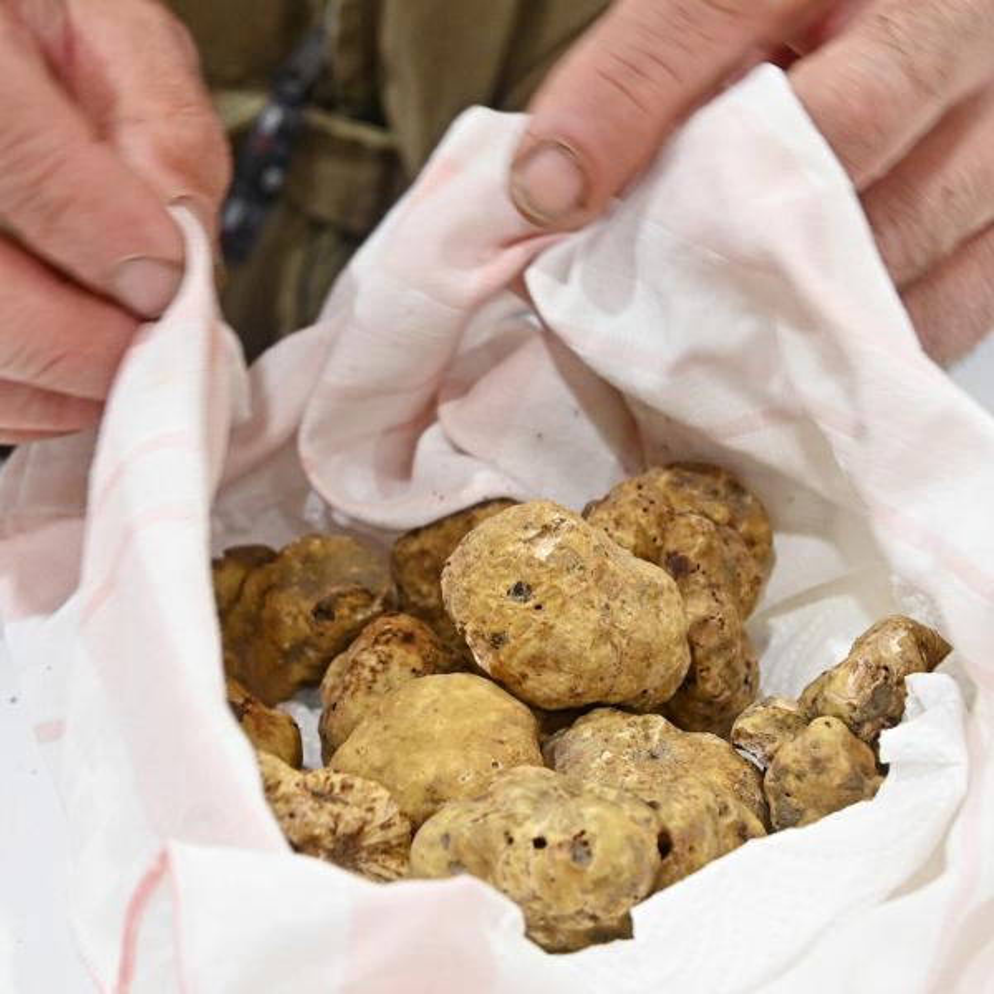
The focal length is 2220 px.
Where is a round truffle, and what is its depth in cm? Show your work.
Position in the image: (565, 612)
Opposite edges: (454, 552), (683, 676)
Span in the image = √((683 − 454)² + (676 − 552)²) = 260 px
True span ≈ 5.2 cm
Depth = focal length × true span / span in the image = 2220 × 5.2 / 260 = 44.4 cm
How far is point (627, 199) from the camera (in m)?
0.487
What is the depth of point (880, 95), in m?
0.471
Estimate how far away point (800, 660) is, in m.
0.488
